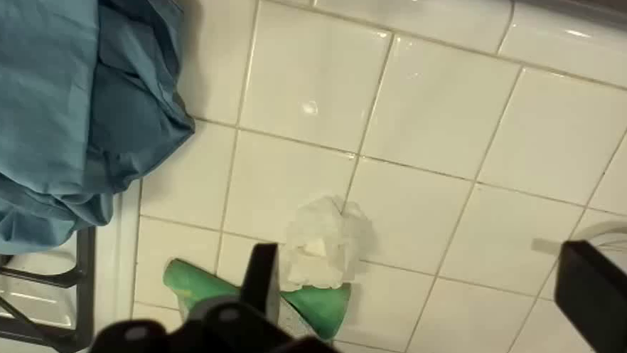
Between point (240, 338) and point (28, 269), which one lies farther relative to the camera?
point (28, 269)

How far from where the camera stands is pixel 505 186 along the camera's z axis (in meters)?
0.465

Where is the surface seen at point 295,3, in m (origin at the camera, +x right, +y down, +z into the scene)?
(-0.014, -0.130, 0.399)

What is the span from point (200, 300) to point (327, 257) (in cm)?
14.1

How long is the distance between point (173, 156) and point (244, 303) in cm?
36.1

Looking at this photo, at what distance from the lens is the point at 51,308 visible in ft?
1.846

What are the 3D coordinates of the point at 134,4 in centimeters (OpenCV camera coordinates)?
(-13.1, -12.5, 39.0)

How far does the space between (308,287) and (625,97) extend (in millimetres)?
328

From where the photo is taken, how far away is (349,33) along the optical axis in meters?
0.407

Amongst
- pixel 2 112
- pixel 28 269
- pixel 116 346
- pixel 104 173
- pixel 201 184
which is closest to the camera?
pixel 116 346

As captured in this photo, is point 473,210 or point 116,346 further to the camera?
point 473,210

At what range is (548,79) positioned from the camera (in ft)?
1.369

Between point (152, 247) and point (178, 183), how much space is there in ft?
0.263

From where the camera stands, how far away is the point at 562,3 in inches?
16.17

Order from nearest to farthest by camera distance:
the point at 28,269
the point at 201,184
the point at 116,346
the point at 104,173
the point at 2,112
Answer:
the point at 116,346 < the point at 2,112 < the point at 104,173 < the point at 201,184 < the point at 28,269

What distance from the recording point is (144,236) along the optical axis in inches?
19.89

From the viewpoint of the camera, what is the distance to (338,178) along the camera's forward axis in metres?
0.467

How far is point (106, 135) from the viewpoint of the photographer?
40.8 centimetres

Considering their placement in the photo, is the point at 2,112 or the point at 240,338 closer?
the point at 240,338

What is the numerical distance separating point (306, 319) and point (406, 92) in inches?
10.12

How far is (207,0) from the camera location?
401 millimetres

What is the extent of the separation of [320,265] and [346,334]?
11.2cm

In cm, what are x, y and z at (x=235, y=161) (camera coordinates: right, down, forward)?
(-6.9, -1.3, 46.4)
